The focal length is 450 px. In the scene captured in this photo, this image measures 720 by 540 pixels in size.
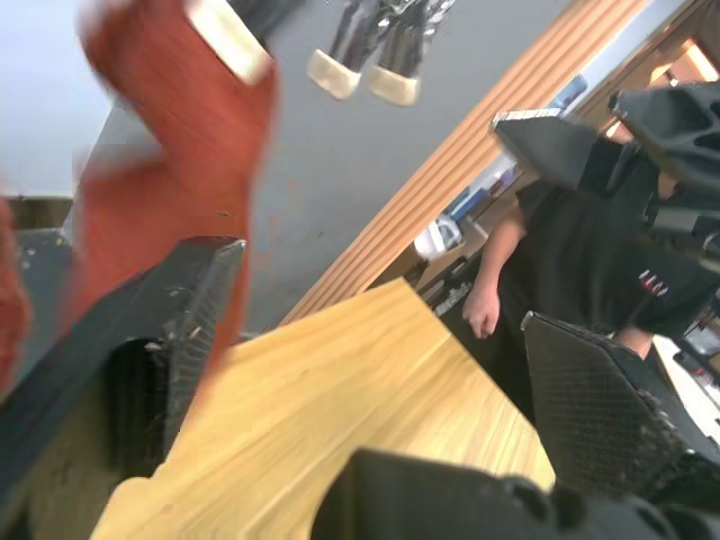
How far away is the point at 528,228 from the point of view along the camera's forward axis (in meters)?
0.961

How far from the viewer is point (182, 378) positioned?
0.063m

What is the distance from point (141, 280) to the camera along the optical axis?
0.226 ft

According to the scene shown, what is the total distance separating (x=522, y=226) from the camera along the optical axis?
0.972m

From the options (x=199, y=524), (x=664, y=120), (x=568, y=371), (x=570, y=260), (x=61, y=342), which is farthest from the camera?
(x=570, y=260)

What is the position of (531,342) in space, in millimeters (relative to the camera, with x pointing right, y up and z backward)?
(40, -17, -101)

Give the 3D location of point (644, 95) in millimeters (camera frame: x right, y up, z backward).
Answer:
(95, 58, -145)

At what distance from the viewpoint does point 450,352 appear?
467mm

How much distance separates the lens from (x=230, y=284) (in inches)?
3.34

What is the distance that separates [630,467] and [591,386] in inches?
0.58

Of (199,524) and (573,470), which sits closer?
(573,470)

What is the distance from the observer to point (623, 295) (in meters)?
0.899

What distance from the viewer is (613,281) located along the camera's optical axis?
35.23 inches

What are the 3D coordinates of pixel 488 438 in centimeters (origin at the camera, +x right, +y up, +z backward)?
(12.8, -16.6, -43.1)

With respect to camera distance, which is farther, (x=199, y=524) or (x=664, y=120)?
(x=199, y=524)

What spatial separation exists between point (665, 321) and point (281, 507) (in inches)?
36.63

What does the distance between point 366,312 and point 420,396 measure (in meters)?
0.099

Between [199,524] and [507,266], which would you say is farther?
[507,266]

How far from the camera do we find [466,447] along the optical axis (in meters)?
0.392

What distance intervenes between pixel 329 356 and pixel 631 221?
0.808 feet

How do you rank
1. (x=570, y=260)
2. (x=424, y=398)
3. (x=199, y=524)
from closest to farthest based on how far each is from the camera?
(x=199, y=524) → (x=424, y=398) → (x=570, y=260)

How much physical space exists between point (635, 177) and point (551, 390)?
0.435 ft
